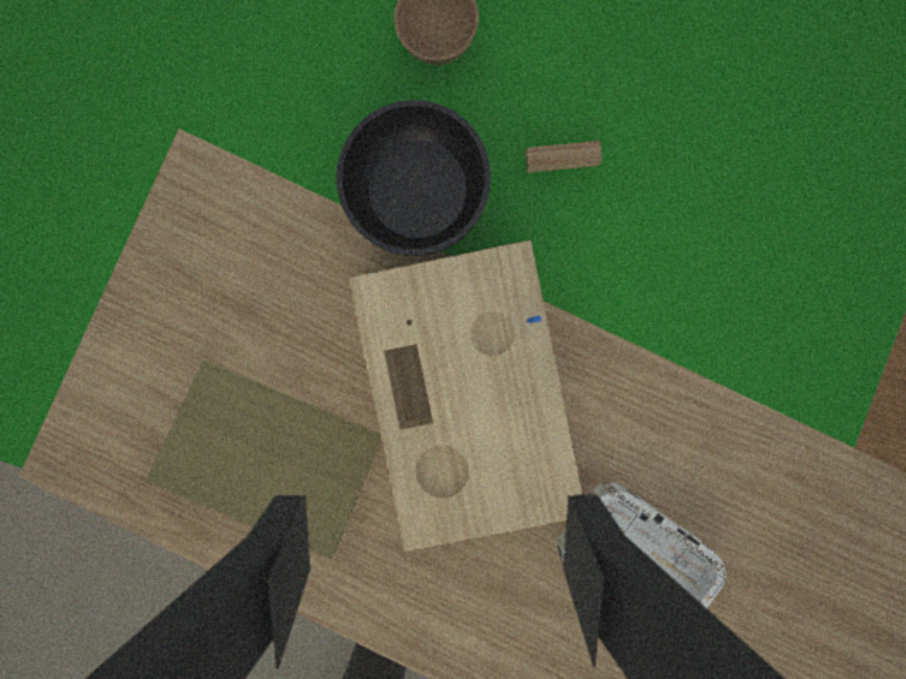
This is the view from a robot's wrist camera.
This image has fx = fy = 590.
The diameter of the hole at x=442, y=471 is 3.7 cm.
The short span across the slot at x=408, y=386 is 2.4 cm.
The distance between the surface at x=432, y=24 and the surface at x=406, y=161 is 10.6 cm.
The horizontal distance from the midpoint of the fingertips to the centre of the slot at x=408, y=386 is 3.9 cm.
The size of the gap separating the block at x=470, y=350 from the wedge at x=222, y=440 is 0.5 cm.
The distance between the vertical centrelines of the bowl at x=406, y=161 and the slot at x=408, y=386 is 14.6 cm.
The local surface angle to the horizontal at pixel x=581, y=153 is 2 degrees.
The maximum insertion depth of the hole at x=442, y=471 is 0.7 cm.
